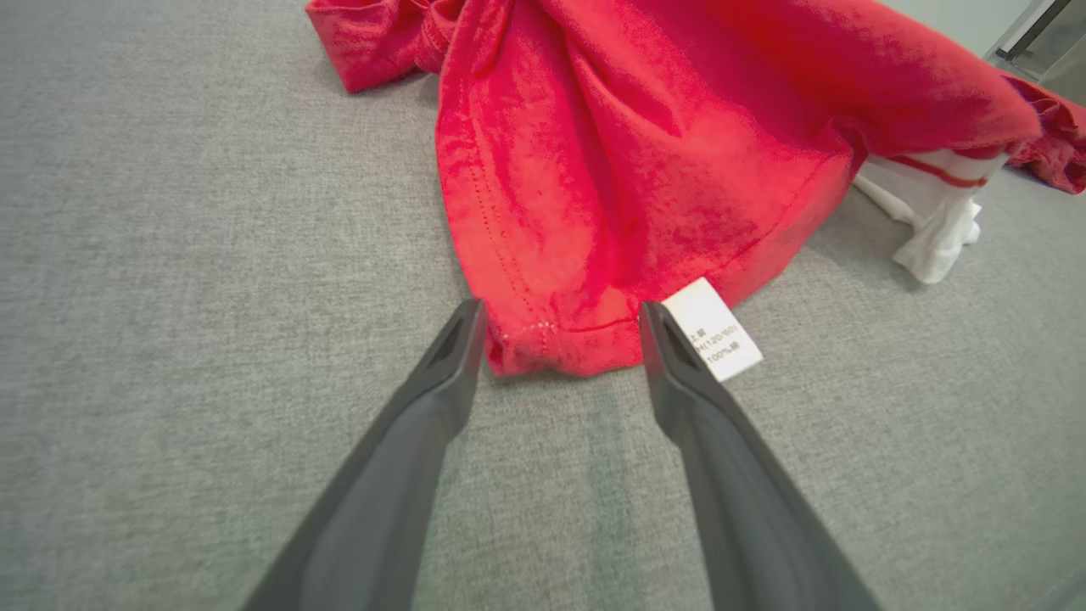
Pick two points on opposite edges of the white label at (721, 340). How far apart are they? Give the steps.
Physical size ≈ 3.1 cm
Edges: (683, 288), (743, 371)
Size in pixels = √((743 - 683)² + (371 - 288)²) = 102 px
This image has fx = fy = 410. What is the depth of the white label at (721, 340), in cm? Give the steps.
Distance from the camera = focal length × physical size / size in pixels = 410 × 3.1 / 102 = 12.5 cm
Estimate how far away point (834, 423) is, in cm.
14.1
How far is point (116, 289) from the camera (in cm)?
11.0
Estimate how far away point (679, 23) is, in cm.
15.3
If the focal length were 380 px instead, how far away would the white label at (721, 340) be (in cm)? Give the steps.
Distance from the camera = focal length × physical size / size in pixels = 380 × 3.1 / 102 = 11.5 cm
